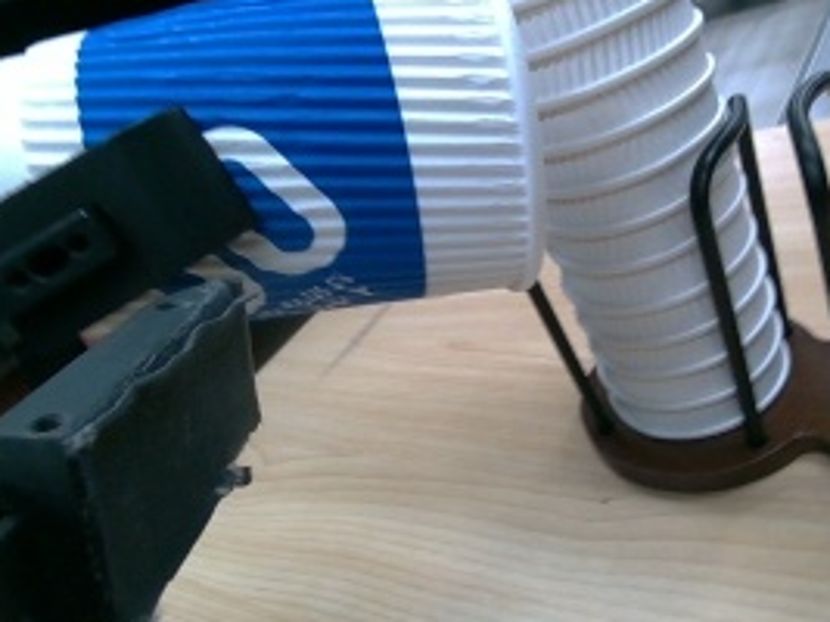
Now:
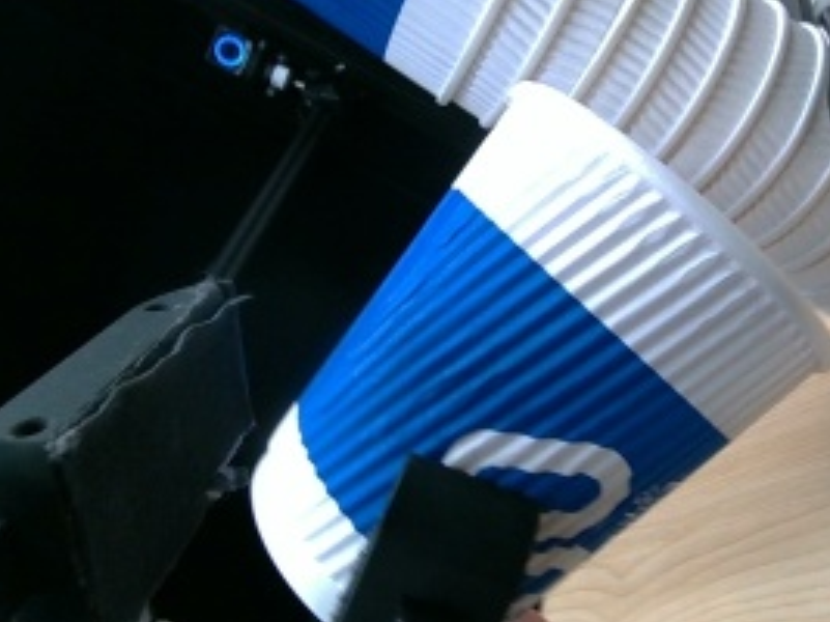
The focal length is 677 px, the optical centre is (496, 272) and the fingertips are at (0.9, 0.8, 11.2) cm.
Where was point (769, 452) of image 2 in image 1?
[461, 423]
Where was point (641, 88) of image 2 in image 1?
[568, 42]
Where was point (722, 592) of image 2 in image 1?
[351, 513]
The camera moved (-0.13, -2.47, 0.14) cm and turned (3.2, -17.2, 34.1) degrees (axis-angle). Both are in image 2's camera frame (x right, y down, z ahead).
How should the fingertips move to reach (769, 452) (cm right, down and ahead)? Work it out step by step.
In image 1: (461, 423)
Lens distortion: small
With the camera's turn undone = (461, 423) rotated by (-3.2, 17.2, -34.1) degrees = (767, 401)
Shift in y = 401 − 452 = -51 px
Pixels from centre = 401 − 272 = 129 px
Depth = (focal length × move down − pixels from centre × move ahead) / shift = (677 × (-2.47) − 129 × 0.14) / (-51) = (-1672.19 − 18.06) / (-51) = -1690.25 / (-51) = 33.1 cm
Right of the camera = (x − centre x) × depth / focal length = (769 − 496) × 33.1 / 677 = 13.3 cm
Down from the camera = (y − centre y) × depth / focal length = (452 − 272) × 33.1 / 677 = 8.8 cm
From the fingertips = (right, down, depth) − fingertips = (13.3, 8.8, 33.1) − (0.9, 0.8, 11.2) = (12.4, 8.0, 21.9) cm
Is that point where the fingertips would close? no
